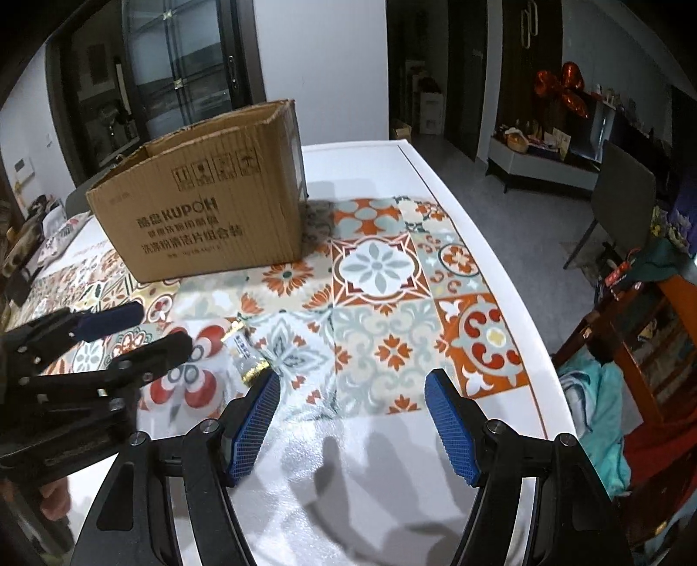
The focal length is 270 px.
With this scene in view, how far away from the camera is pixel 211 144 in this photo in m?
0.165

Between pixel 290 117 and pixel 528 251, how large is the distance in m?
1.610

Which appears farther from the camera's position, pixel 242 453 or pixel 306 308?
pixel 306 308

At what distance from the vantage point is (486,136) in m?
1.924

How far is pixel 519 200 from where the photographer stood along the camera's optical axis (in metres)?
1.767

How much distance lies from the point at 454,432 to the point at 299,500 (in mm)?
123

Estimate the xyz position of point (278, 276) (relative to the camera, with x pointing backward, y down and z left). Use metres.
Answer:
(-0.270, -0.024, 0.077)

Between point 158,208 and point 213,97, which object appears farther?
point 213,97

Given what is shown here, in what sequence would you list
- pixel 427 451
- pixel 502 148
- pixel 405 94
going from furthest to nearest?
pixel 405 94 → pixel 502 148 → pixel 427 451

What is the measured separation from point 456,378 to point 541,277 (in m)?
1.430

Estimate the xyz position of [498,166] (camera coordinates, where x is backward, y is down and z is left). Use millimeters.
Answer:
(-1891, -1169, -1276)

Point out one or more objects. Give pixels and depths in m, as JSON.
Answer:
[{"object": "table", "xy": [480, 259], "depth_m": 0.267}, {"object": "cardboard box", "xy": [204, 209], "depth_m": 0.211}, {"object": "packet", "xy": [244, 353], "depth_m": 0.201}]

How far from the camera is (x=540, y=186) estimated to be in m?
1.867

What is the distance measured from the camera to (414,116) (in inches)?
111.26

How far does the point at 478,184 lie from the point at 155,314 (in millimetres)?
2337

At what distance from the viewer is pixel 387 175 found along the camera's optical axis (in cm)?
41.5

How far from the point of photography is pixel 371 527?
12.4 cm

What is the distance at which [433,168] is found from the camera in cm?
212.8
